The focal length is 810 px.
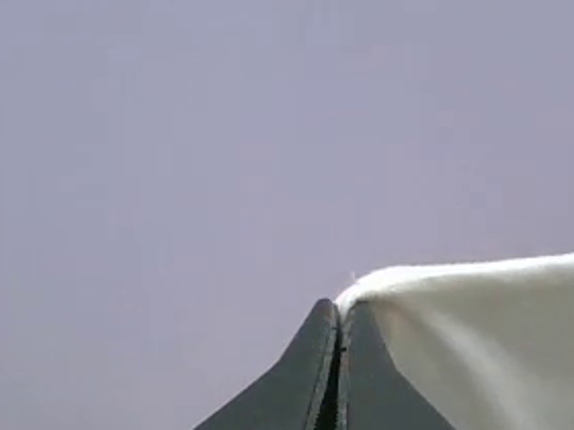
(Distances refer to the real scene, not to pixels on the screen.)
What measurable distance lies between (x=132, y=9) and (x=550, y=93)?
16.26 inches

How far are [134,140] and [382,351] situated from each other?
586 millimetres

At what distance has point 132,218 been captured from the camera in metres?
0.690

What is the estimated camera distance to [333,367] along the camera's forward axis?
0.112m

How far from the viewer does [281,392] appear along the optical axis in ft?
0.328

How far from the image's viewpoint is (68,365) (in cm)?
69.2

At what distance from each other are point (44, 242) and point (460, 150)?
387 millimetres

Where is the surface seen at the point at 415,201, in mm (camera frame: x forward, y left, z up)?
(768, -125, 13)

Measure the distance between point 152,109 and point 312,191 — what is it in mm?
159

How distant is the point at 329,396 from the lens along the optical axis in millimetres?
105

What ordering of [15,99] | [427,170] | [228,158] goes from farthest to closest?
[427,170], [228,158], [15,99]

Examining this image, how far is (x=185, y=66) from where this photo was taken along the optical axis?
680 millimetres

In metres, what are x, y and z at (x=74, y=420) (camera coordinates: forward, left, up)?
(0.703, 0.178, -0.175)

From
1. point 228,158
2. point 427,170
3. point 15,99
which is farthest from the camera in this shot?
point 427,170

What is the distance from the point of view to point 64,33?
2.126ft

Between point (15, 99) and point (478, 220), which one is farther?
point (478, 220)

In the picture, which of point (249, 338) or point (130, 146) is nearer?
point (130, 146)

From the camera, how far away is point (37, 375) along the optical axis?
68.6cm

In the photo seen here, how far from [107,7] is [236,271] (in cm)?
24.6

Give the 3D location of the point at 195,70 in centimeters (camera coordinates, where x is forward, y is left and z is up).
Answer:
(68.3, 7.4, 12.1)

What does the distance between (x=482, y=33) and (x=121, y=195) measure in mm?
366

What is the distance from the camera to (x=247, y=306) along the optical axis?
73.3 centimetres

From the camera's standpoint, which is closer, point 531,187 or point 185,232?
point 185,232
